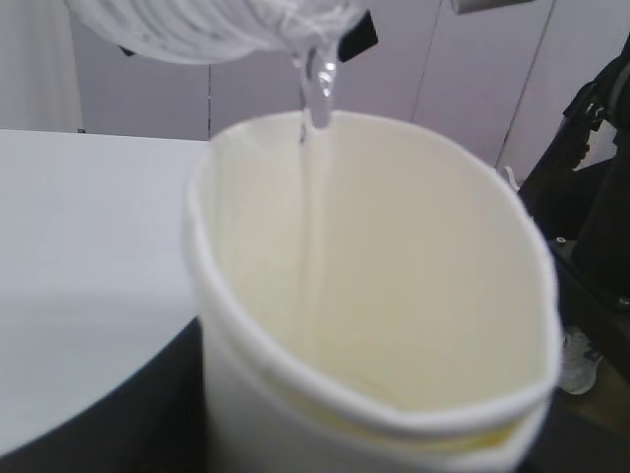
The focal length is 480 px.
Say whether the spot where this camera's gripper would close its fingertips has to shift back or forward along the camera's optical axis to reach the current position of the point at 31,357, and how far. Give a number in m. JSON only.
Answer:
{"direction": "forward", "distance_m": 0.141}

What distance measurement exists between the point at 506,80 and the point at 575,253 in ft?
5.246

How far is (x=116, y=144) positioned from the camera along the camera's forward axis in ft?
1.576

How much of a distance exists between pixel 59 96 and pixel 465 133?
137.0 centimetres

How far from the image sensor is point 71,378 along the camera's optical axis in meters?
0.253

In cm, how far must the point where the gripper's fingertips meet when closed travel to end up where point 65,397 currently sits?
18.6

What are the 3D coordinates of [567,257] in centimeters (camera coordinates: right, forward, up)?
(18.4, 35.6, -2.7)

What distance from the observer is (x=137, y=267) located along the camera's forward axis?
1.092ft

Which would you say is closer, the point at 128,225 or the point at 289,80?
the point at 128,225

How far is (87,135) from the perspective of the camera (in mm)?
489

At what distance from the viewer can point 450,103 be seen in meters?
1.767

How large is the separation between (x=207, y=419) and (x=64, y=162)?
407 mm

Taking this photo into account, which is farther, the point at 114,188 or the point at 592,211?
the point at 114,188

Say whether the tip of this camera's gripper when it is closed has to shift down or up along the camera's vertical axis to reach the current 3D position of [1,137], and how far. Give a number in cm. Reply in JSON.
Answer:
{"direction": "up", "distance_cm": 10.9}

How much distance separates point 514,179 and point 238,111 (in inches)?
47.19

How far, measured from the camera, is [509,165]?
199.8 centimetres

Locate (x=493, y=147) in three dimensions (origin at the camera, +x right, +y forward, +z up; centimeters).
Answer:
(70.8, 192.8, 28.9)

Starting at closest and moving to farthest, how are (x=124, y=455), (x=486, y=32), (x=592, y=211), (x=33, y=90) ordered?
(x=124, y=455)
(x=592, y=211)
(x=33, y=90)
(x=486, y=32)

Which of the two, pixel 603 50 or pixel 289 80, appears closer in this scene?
pixel 289 80

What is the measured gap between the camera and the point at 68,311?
292 millimetres

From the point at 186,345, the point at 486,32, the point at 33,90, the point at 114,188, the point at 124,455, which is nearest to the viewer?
the point at 124,455

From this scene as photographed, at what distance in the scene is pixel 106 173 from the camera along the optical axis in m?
0.432

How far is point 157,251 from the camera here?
35.0 cm

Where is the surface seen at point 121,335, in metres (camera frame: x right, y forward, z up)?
(-0.112, 0.282, -0.067)

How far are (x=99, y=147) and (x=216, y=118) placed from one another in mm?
1104

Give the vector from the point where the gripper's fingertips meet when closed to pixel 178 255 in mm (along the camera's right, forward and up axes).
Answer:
(-100, 229, 6)

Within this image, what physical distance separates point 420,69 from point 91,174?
143.8 centimetres
